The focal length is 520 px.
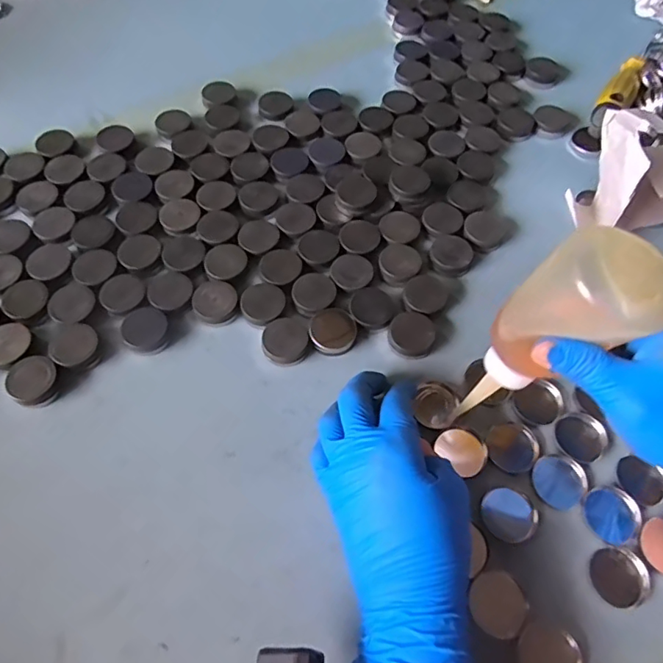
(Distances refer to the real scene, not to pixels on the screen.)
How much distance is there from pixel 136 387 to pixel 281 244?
0.154 meters

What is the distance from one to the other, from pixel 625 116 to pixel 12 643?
52.7 cm

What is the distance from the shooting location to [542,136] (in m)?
0.496

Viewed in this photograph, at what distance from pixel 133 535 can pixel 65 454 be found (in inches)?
2.84

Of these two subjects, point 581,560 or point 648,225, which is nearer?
point 581,560

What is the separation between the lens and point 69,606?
28.9 centimetres

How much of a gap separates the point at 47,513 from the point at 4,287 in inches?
6.81

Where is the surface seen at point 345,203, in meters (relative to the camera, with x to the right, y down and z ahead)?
(0.011, -0.103, 0.414)

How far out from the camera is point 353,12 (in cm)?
60.8

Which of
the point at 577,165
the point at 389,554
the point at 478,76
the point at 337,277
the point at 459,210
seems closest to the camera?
the point at 389,554

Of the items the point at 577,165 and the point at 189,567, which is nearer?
the point at 189,567

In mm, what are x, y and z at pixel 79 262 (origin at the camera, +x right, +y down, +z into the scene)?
(-193, -53, 394)

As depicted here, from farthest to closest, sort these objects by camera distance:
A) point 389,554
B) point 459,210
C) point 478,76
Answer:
1. point 478,76
2. point 459,210
3. point 389,554

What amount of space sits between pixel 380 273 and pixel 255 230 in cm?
10.6

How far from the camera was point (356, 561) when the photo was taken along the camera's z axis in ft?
0.912

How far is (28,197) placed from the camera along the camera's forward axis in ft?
1.393

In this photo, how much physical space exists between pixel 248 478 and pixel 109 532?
87 mm

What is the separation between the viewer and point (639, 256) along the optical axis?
0.759 ft

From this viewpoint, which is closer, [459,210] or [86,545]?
[86,545]

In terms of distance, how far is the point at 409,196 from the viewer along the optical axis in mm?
420

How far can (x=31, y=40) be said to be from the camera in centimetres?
55.0

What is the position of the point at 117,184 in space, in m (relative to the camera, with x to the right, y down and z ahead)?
(-0.180, -0.124, 0.433)

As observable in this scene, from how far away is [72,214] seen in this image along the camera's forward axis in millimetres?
418
